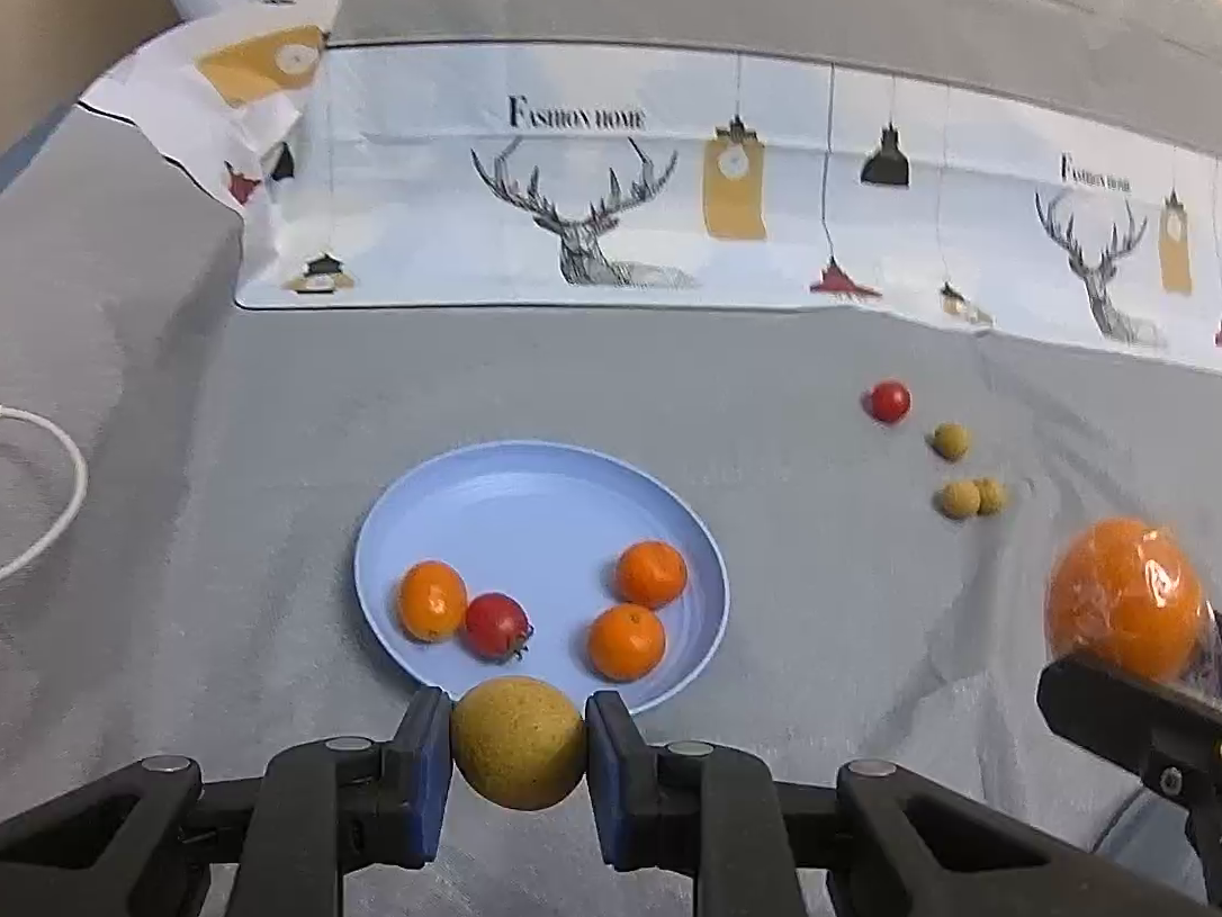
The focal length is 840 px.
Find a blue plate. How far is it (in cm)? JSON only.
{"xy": [531, 519], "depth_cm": 48.0}
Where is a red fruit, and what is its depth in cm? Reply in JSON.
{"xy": [500, 630], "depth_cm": 39.9}
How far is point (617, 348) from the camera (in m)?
0.625
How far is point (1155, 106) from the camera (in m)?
0.698
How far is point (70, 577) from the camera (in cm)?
32.3
